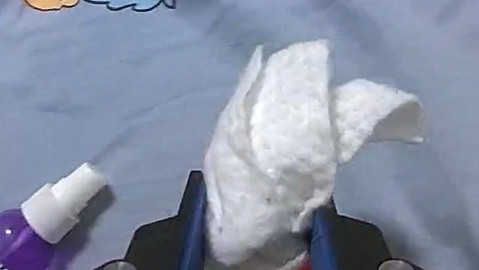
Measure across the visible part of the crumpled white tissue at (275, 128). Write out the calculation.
Actual span ≈ 3.6 cm
Edges: (238, 82), (330, 198)
Apparent span = sqrt((330 - 238)^2 + (198 - 82)^2) = 148 px
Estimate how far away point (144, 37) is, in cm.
22.0
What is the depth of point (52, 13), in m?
0.238
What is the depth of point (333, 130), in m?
0.100
